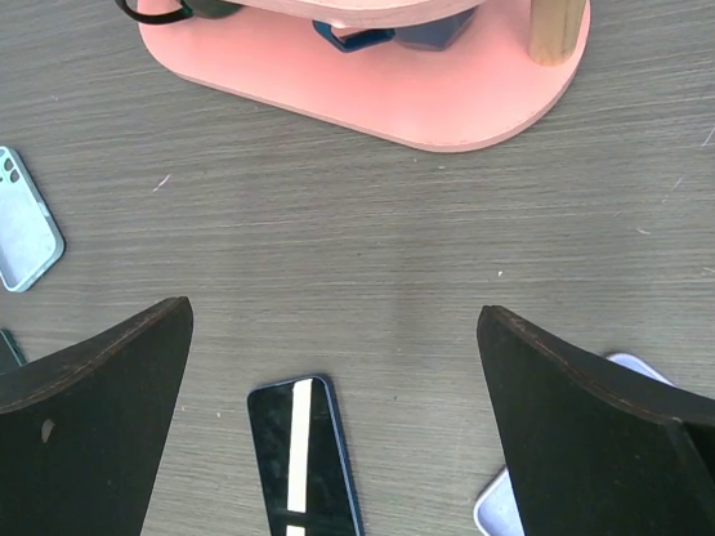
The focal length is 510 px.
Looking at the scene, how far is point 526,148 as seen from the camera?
1.202 feet

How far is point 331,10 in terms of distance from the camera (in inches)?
8.42

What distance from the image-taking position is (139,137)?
0.469 meters

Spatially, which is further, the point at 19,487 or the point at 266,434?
the point at 266,434

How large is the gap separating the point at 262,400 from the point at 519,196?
0.809 ft

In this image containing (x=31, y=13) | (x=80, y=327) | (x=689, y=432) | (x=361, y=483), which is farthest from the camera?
(x=31, y=13)

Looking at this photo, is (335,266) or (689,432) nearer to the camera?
(689,432)

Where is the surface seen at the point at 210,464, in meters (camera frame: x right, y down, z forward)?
(-0.119, 0.159, 0.405)

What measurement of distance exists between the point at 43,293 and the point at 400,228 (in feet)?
1.167

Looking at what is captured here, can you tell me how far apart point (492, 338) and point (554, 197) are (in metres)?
0.250

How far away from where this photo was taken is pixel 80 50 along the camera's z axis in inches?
19.98

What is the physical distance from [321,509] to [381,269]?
181 millimetres

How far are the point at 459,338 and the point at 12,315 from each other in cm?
43.4

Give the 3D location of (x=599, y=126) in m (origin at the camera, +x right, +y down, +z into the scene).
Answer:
(0.169, -0.099, 0.354)

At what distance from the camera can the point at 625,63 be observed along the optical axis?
13.96 inches

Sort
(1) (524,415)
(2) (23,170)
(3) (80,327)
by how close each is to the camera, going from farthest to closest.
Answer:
(2) (23,170) > (3) (80,327) > (1) (524,415)

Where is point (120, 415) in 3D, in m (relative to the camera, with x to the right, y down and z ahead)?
(-0.049, 0.031, 0.103)

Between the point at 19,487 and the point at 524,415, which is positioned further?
the point at 524,415

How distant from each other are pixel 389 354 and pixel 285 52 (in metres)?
0.254

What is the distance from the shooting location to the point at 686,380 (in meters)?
0.320

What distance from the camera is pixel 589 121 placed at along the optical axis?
1.170ft

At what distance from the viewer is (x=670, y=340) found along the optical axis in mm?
325

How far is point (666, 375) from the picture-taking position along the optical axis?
32.4 cm
